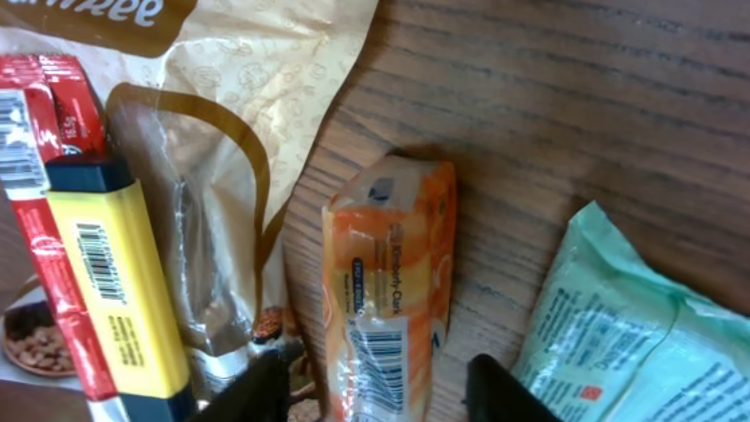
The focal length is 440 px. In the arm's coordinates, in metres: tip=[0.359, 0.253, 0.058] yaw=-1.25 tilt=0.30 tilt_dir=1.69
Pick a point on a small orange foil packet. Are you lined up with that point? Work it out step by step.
Small orange foil packet: pixel (389, 284)
Going straight down, the gripper lands at: (396, 342)
Gap right in the picture ~ -0.002 m
Gap up in the picture ~ 0.015 m
Picture right, in the arm's axes = (cos(yaw), sin(yaw)) = (cos(-1.25), sin(-1.25)) = (0.315, -0.949)
Picture up, in the arm's axes = (-sin(yaw), cos(yaw)) = (0.949, 0.315)
Move = gap right * picture right + gap up * picture up = -0.002 * (0.315, -0.949) + 0.015 * (0.949, 0.315) = (0.014, 0.007) m
New position = tip + move = (0.359, 0.253) + (0.014, 0.007) = (0.373, 0.260) m
Length of the move = sqrt(0.014**2 + 0.007**2) = 0.016 m
Lined up (within 0.02 m)? 0.016 < 0.02, so yes
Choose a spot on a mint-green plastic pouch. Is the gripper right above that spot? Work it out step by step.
Mint-green plastic pouch: pixel (641, 338)
Going straight down, the gripper lands at: (396, 342)
Gap right in the picture ~ 0.058 m
Gap up in the picture ~ -0.002 m
Picture right, in the arm's axes = (cos(yaw), sin(yaw)) = (cos(-1.25), sin(-1.25)) = (0.315, -0.949)
Picture up, in the arm's axes = (-sin(yaw), cos(yaw)) = (0.949, 0.315)
Move = gap right * picture right + gap up * picture up = 0.058 * (0.315, -0.949) + (-0.002) * (0.949, 0.315) = (0.016, -0.056) m
New position = tip + move = (0.359, 0.253) + (0.016, -0.056) = (0.375, 0.197) m
Length of the move = sqrt(0.016**2 + (-0.056)**2) = 0.058 m
Lined up (within 0.02 m)? 0.058 >= 0.02, so no
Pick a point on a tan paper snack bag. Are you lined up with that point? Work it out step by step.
Tan paper snack bag: pixel (265, 96)
Going straight down, the gripper lands at: (396, 342)
Gap right in the picture ~ -0.049 m
Gap up in the picture ~ 0.053 m
Picture right, in the arm's axes = (cos(yaw), sin(yaw)) = (cos(-1.25), sin(-1.25)) = (0.315, -0.949)
Picture up, in the arm's axes = (-sin(yaw), cos(yaw)) = (0.949, 0.315)
Move = gap right * picture right + gap up * picture up = -0.049 * (0.315, -0.949) + 0.053 * (0.949, 0.315) = (0.035, 0.063) m
New position = tip + move = (0.359, 0.253) + (0.035, 0.063) = (0.394, 0.316) m
Length of the move = sqrt(0.035**2 + 0.063**2) = 0.072 m
Lined up (within 0.02 m)? 0.072 >= 0.02, so no
